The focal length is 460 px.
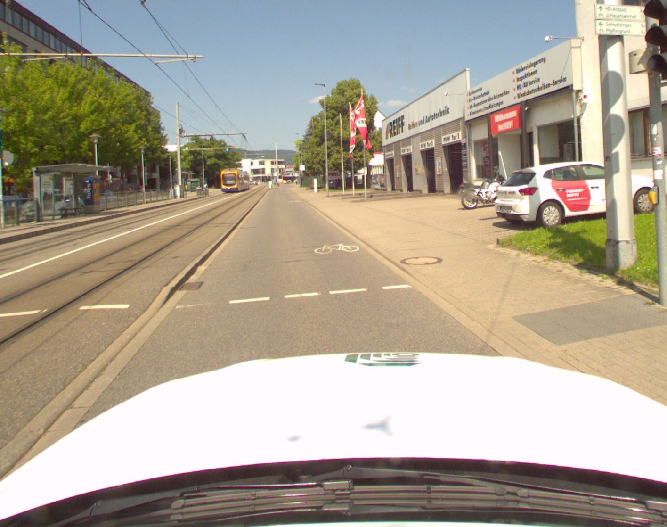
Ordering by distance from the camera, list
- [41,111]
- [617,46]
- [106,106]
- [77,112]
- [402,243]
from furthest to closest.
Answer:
[106,106]
[77,112]
[41,111]
[402,243]
[617,46]

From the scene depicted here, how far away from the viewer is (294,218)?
18934mm

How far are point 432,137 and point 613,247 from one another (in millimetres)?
24377

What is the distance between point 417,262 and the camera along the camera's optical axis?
7.90m

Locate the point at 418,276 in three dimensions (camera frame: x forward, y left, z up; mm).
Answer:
(7044, -1323, -191)

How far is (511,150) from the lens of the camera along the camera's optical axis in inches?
790

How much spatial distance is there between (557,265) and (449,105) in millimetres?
20907

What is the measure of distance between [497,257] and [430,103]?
2304 centimetres

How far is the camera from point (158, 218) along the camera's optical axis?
21138 mm

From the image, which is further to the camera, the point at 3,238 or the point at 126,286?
the point at 3,238

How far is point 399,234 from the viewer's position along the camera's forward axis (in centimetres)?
1157

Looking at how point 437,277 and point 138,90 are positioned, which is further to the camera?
point 138,90

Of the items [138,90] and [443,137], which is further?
[138,90]

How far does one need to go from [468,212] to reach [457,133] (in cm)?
1129

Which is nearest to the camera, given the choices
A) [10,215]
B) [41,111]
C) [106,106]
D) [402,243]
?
[402,243]

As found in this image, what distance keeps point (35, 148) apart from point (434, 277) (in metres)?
28.7

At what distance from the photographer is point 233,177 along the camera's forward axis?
217 ft

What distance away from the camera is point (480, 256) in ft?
25.8

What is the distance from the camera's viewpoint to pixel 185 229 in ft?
51.0

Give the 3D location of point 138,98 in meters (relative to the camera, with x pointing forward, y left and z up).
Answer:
(46.25, 19.65, 16.56)

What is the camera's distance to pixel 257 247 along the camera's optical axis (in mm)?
11496

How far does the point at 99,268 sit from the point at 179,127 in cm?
4299

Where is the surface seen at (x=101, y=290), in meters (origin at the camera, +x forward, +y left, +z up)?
(7.15, 3.31, -0.32)
